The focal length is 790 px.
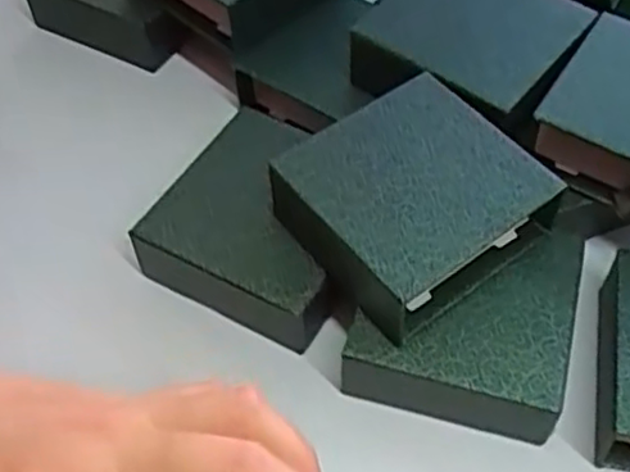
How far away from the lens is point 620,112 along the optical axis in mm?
345

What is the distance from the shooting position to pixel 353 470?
0.331 meters

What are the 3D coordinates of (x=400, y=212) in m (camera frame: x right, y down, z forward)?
(0.035, -0.010, 0.317)

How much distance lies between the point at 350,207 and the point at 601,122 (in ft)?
0.404

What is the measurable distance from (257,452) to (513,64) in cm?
22.7

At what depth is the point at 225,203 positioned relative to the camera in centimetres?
37.4

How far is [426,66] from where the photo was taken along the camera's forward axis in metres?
0.365

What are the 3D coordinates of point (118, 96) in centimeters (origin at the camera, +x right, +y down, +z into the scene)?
(-11.6, -8.3, 47.9)

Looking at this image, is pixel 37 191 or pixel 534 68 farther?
pixel 37 191

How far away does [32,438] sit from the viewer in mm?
234

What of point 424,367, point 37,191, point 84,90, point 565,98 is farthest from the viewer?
point 84,90

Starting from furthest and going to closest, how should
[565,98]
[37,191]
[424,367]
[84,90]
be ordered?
[84,90]
[37,191]
[565,98]
[424,367]

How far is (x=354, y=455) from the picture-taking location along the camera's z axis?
335 millimetres

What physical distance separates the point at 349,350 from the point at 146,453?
110 millimetres

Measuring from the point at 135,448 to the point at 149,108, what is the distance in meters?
0.281

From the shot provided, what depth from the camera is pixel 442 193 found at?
1.050 ft

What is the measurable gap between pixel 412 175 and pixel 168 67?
20.2cm

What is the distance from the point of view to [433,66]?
0.367 m

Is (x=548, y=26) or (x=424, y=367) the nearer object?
(x=424, y=367)

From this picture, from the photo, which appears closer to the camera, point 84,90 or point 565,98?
point 565,98

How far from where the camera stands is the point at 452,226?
1.023ft

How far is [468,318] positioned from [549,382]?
4.2cm

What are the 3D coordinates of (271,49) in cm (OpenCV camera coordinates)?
(-2.4, -10.4, 43.9)
